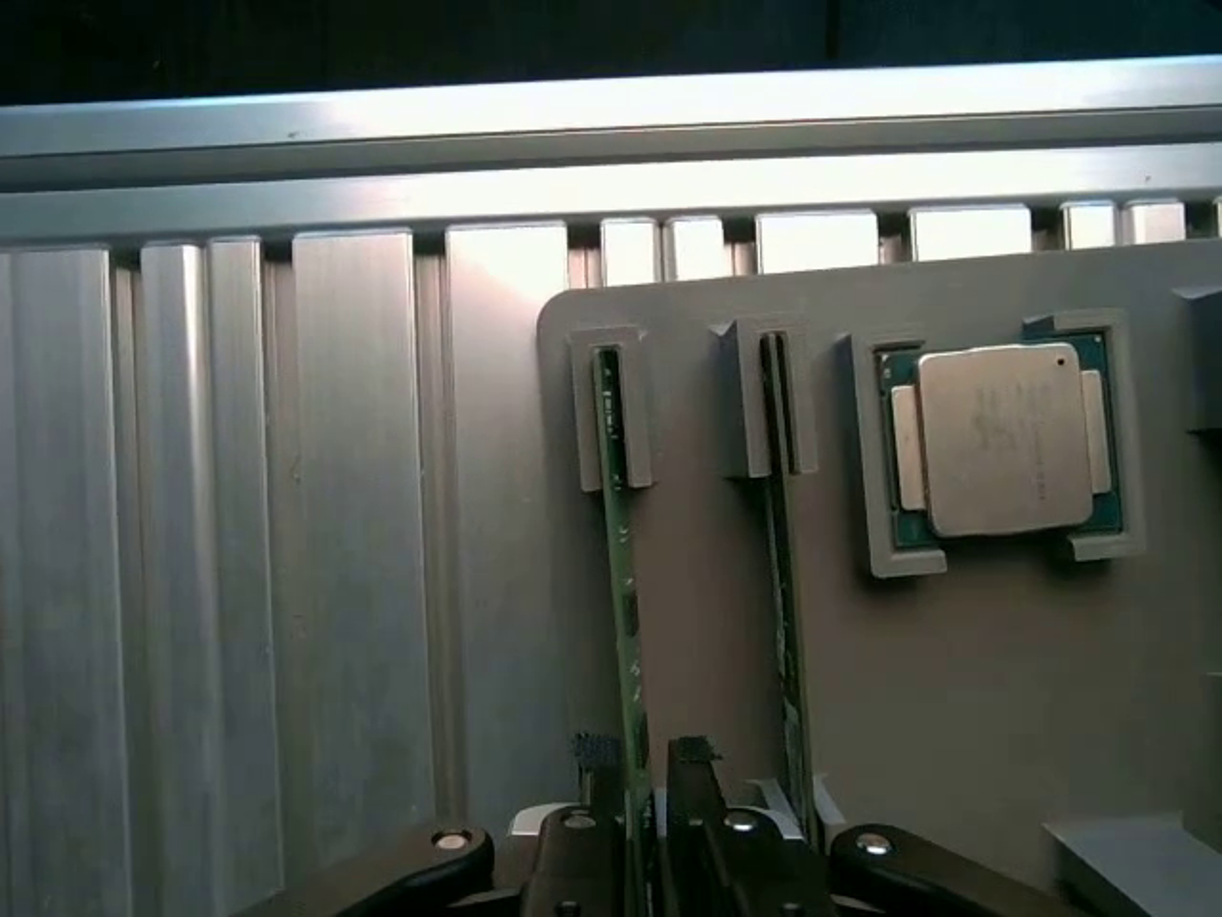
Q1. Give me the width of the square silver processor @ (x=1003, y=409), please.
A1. About 3.8 cm.

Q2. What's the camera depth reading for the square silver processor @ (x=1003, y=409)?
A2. About 17.0 cm.

